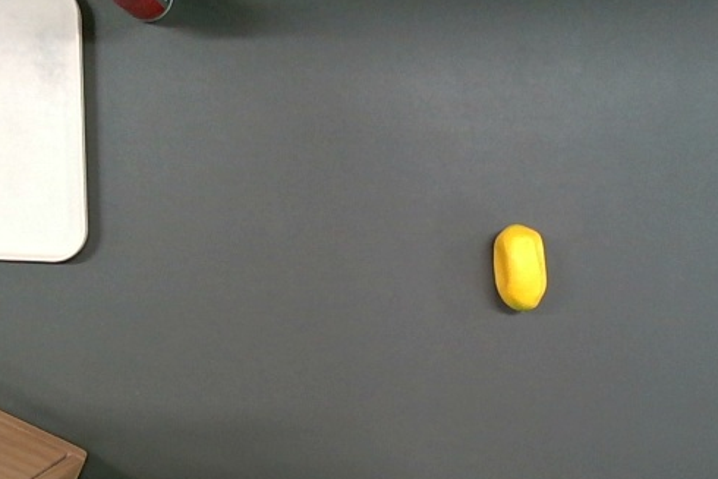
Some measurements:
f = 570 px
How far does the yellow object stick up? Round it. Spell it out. four centimetres
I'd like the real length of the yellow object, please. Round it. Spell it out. eight centimetres
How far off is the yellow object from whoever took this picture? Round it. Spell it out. fifty-two centimetres
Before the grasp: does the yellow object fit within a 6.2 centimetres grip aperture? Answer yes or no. yes
